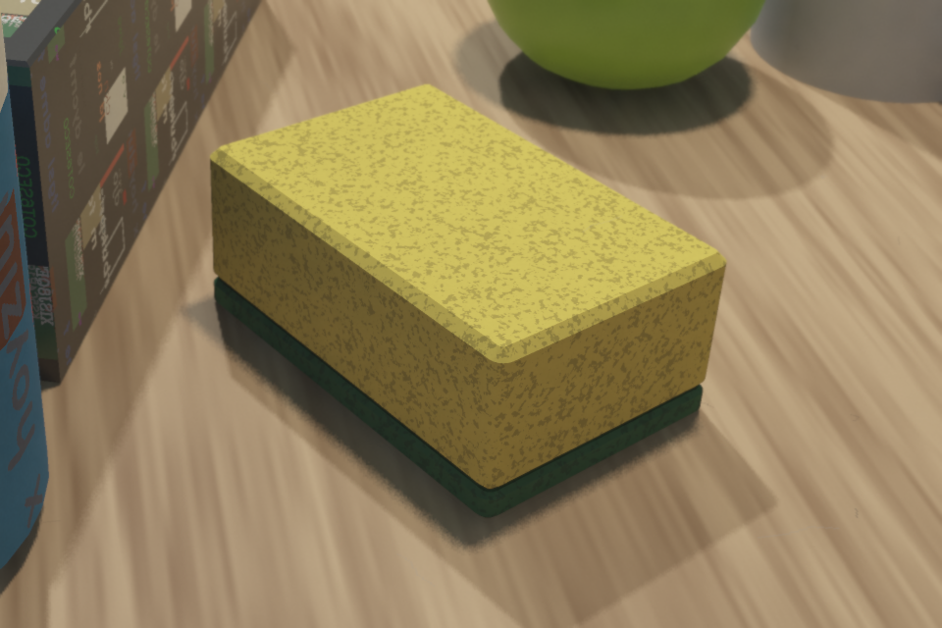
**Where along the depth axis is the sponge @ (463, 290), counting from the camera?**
27.9 centimeters

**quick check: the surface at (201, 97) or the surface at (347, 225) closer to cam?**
the surface at (347, 225)

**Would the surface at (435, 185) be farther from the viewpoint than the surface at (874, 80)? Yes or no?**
no

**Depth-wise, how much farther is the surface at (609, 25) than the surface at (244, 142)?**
8.0 centimeters

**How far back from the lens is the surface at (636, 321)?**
28.5 centimeters

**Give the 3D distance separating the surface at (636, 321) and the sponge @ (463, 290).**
3.2 centimeters

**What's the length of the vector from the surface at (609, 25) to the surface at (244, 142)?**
12.1 centimeters

